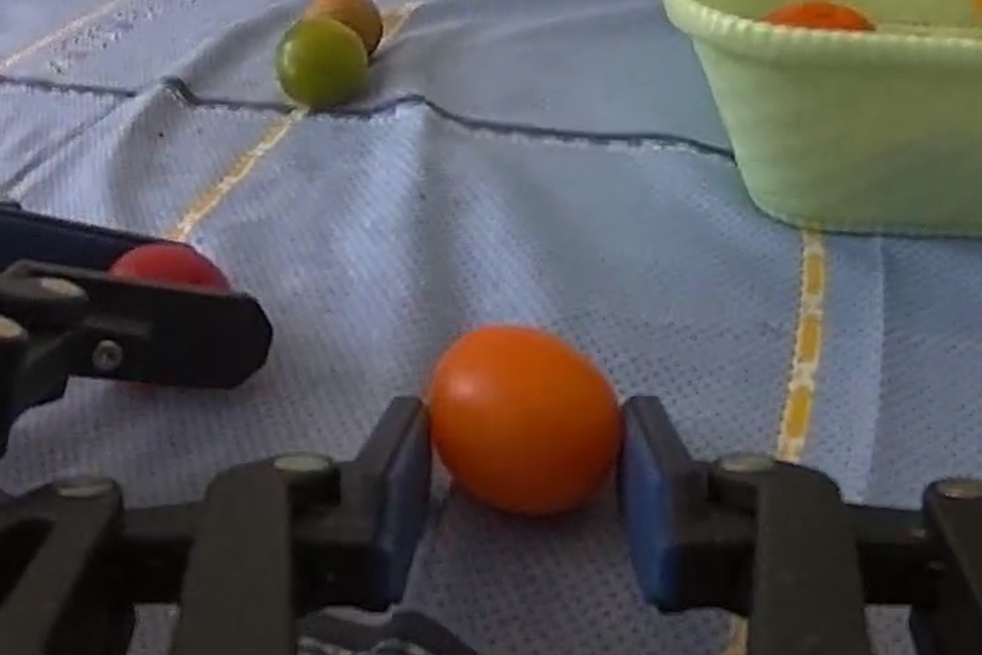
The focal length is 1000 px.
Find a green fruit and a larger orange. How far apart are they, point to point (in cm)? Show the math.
Green fruit: pixel (322, 63), depth ≈ 29.2 cm
Larger orange: pixel (523, 422), depth ≈ 13.5 cm
Gap in the image plane ≈ 9.1 cm
Depth gap = 29.2 - 13.5 = 15.7 cm
Straight-line distance = √(gap in the image plane² + depth gap²) = √(9.1² + 15.7²) = 18.1 cm
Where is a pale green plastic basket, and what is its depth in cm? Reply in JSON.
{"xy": [926, 125], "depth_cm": 19.2}
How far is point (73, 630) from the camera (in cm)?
6.7
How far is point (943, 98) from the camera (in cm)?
18.6
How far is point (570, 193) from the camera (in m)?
0.241
